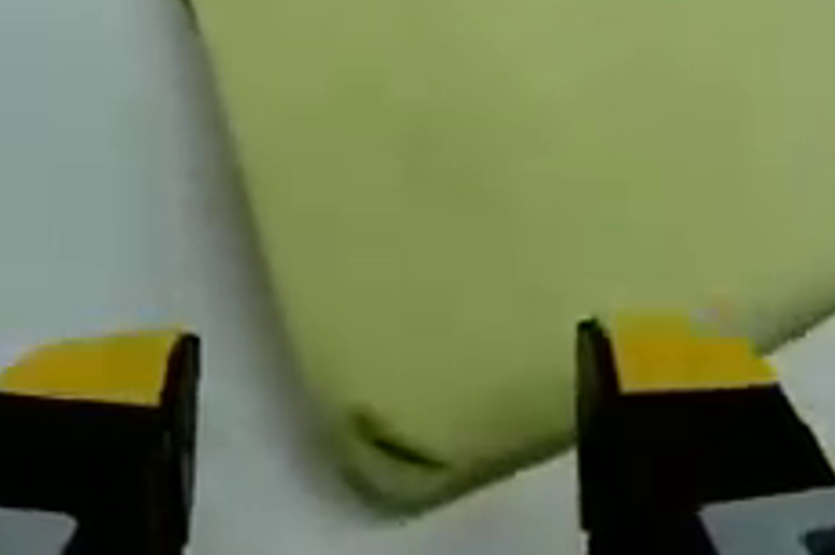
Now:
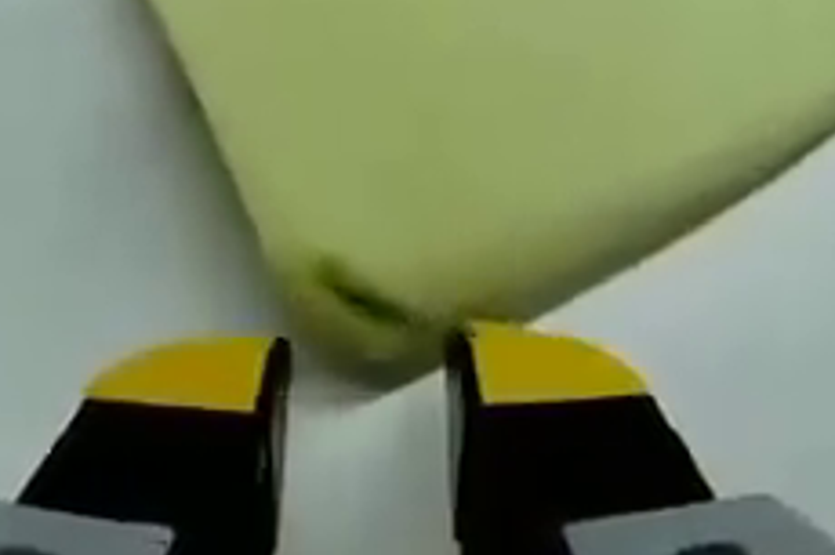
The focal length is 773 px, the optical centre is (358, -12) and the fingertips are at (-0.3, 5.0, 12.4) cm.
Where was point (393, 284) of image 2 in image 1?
[425, 430]
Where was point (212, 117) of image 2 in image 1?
[264, 234]
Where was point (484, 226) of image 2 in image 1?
[522, 364]
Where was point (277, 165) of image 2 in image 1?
[323, 288]
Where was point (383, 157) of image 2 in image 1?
[433, 290]
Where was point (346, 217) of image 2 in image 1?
[385, 350]
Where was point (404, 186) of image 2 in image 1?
[452, 323]
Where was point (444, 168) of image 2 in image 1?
[495, 308]
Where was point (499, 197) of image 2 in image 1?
[547, 343]
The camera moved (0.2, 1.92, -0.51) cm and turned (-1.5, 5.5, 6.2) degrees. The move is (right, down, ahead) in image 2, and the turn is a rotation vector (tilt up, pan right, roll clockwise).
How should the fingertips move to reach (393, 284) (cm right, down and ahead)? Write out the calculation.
Match in image 1: (425, 430)
Lens distortion: too large to triangulate
Depth by eye: about 13.2 cm
Right of the camera: about 0.6 cm
Down from the camera: about 5.3 cm
Offset = (right, down, depth) - fingertips = (0.6, 5.3, 13.2) - (-0.3, 5.0, 12.4) = (0.9, 0.3, 0.8) cm
Would closing now pinch that exact spot? maybe
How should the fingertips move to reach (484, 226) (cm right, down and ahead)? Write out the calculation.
Match in image 1: (522, 364)
Lens distortion: too large to triangulate
Depth by eye: about 14.4 cm
Right of the camera: about 2.5 cm
Down from the camera: about 4.6 cm
Offset = (right, down, depth) - fingertips = (2.5, 4.6, 14.4) - (-0.3, 5.0, 12.4) = (2.8, -0.4, 2.0) cm
Would closing now pinch that exact spot? no
